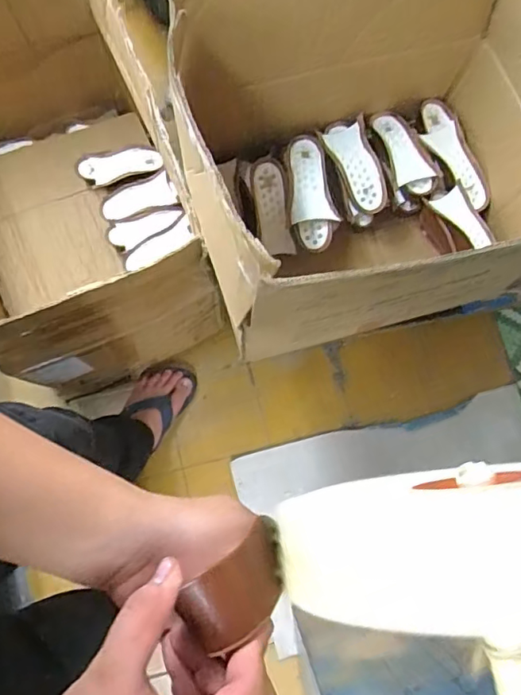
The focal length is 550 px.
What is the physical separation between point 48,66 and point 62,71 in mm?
29

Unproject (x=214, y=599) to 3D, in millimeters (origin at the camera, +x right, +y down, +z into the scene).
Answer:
(-27, 145, 316)

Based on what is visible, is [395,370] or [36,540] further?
[395,370]

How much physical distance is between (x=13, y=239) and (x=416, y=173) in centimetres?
87.6

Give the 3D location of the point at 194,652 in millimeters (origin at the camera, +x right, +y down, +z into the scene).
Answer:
(-40, 186, 334)

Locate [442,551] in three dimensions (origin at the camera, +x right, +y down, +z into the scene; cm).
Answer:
(9.4, 10.5, 28.2)

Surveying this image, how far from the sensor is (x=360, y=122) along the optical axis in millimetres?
975

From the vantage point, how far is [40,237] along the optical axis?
4.073 feet

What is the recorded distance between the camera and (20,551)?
13.08 inches

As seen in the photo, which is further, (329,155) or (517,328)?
(517,328)

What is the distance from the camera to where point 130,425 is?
1178 mm

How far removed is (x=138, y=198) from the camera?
1.26m

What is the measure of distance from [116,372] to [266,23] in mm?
704

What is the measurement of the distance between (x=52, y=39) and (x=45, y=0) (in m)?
0.10

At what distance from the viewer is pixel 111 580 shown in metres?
0.34

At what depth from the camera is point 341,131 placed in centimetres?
98.8

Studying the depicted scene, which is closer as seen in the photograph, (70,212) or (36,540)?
(36,540)

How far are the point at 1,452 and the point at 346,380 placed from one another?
102.3 centimetres

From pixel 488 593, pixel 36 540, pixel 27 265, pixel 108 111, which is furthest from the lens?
pixel 108 111

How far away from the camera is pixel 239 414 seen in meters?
1.28

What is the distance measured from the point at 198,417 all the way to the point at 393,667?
2.147 ft

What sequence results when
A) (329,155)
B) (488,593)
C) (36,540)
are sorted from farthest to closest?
(329,155), (36,540), (488,593)

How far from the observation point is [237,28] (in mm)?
735
